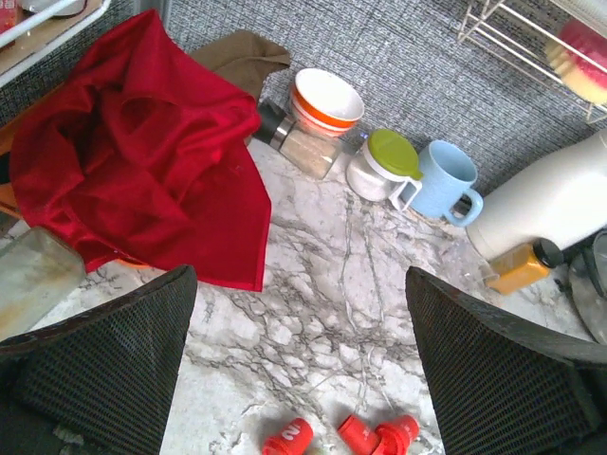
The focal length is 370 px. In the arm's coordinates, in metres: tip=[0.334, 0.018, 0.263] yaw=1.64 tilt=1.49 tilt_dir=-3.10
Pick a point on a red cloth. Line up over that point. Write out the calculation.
Red cloth: pixel (131, 165)
Where the gripper would land: (188, 392)
Offset right in the image ≈ -0.097 m
Offset up in the image ≈ 0.176 m
Image right, in the arm's axes = (cos(yaw), sin(yaw)) = (cos(1.64), sin(1.64)) = (-0.069, 0.998)
Image up, in the arm's axes = (-sin(yaw), cos(yaw)) = (-0.998, -0.069)
Move = offset right × image right + offset up × image up = -0.097 × (-0.069, 0.998) + 0.176 × (-0.998, -0.069) = (-0.169, -0.109) m
New position = tip + move = (0.334, 0.018) + (-0.169, -0.109) = (0.165, -0.091) m
Distance to move = √((-0.169)² + (-0.109)²) = 0.201 m
Lined up before the move (within 0.02 m)? 0.201 ≥ 0.02, so no
